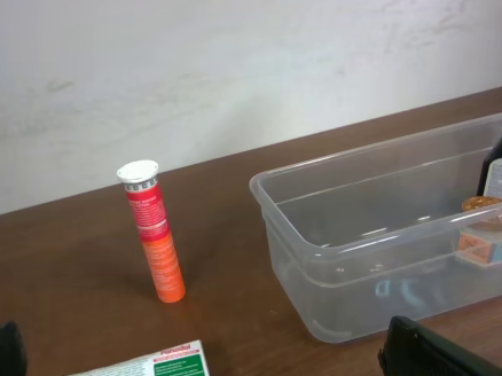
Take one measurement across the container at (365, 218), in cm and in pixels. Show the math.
Actual size ≈ 16.1 cm
Opposite edges: (405, 137), (449, 309)
Apparent size = √((449 − 405)² + (309 − 137)²) = 178 px
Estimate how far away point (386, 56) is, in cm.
64.5
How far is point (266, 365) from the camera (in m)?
0.282
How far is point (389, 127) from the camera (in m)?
0.643
